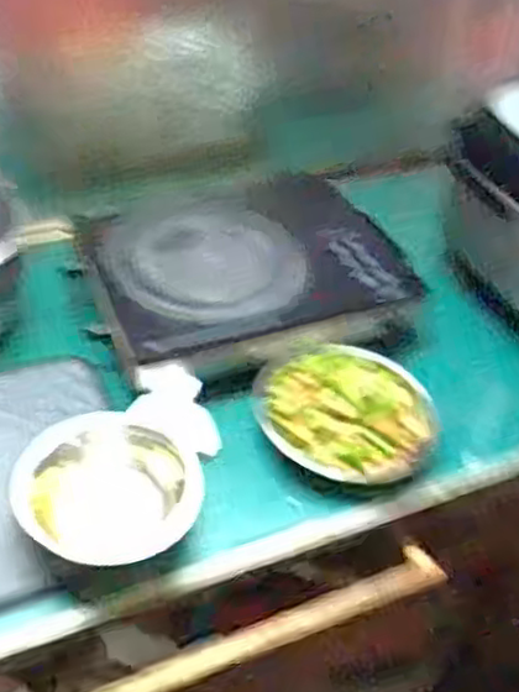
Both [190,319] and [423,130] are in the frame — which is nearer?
[190,319]

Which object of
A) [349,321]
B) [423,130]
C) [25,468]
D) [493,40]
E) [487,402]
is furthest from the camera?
[423,130]

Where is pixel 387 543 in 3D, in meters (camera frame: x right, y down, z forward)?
(0.147, 0.226, 0.967)

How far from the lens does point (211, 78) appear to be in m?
1.391

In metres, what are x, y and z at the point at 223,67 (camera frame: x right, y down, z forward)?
(-0.063, -0.483, 1.380)

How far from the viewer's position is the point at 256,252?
3.519 feet

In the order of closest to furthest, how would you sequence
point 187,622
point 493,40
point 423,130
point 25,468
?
point 25,468, point 187,622, point 493,40, point 423,130

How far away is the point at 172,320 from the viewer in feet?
3.194

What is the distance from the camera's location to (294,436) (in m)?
0.908

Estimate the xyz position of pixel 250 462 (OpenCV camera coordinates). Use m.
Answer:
(-0.010, 0.125, 0.895)

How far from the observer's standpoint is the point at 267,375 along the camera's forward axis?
95.8 centimetres

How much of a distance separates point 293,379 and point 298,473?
11.7cm

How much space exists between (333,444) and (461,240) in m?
0.430

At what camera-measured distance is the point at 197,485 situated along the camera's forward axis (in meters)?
0.842

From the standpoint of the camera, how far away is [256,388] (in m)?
0.946

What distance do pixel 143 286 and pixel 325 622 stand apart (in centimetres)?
44.1

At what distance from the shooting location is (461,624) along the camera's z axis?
141.0cm

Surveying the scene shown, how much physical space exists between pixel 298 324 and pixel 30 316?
13.34 inches

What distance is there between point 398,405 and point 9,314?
495mm

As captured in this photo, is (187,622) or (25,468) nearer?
(25,468)

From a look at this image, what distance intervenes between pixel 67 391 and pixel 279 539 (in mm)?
307

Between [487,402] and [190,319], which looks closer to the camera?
[190,319]

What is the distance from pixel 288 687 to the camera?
1.413 metres
